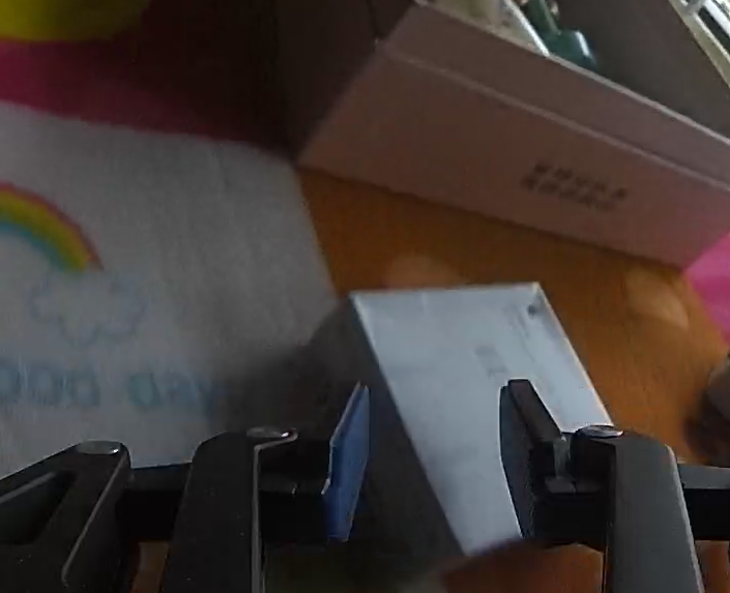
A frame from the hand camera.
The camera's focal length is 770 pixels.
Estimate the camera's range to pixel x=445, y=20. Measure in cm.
Approx. 20.1 cm.
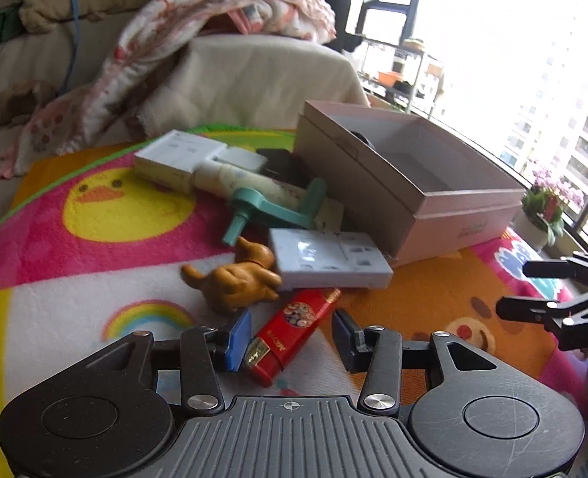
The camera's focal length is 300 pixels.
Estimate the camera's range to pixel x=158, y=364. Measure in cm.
Approx. 8.2 cm.
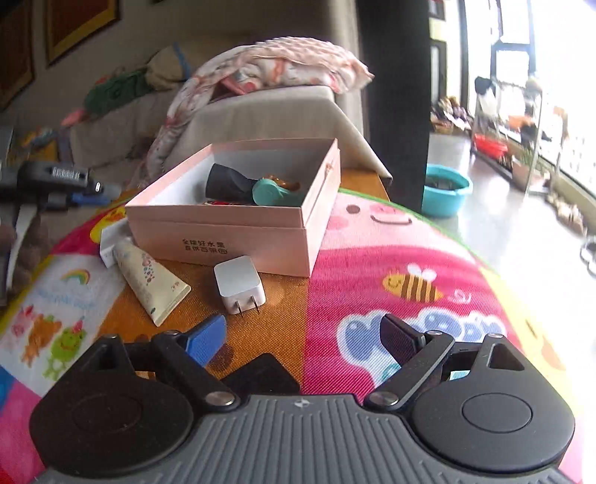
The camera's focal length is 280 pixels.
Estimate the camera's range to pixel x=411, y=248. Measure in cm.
Approx. 25.6 cm.
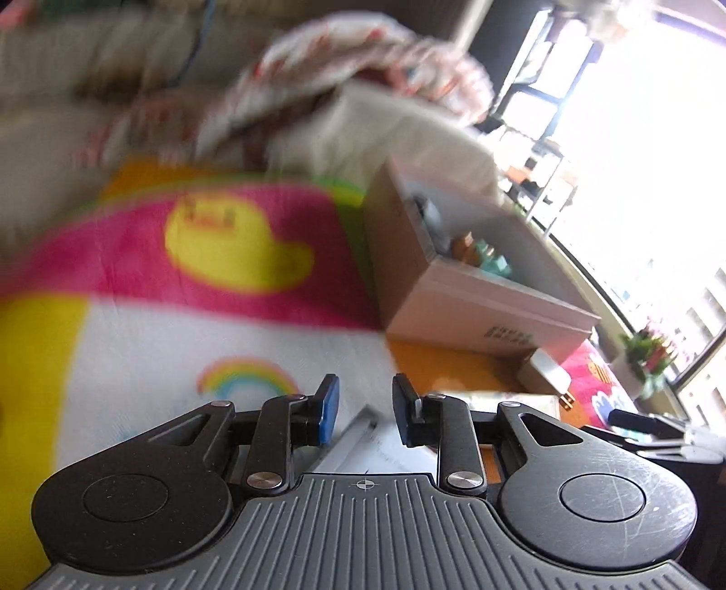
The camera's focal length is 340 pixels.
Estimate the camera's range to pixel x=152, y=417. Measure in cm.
Approx. 12.5 cm.
